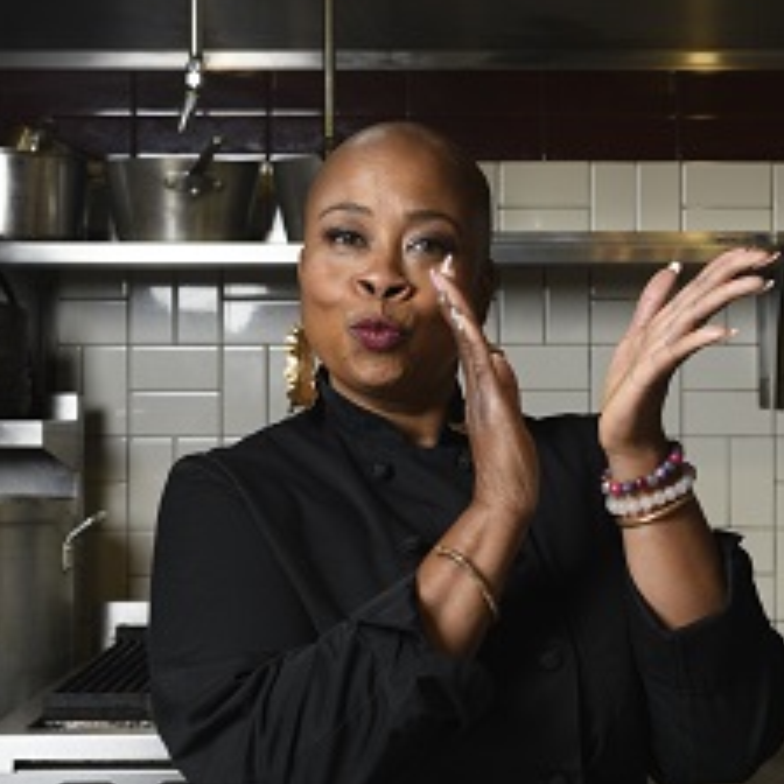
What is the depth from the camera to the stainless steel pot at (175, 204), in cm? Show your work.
Edge pixels: (108, 198), (261, 198)
Actual size across the view ≈ 26.4 cm
Size in pixels = 261 − 108 = 153 px
Focal length ≈ 2360 px
Depth = focal length × actual size / size in pixels = 2360 × 26.4 / 153 = 407.2 cm
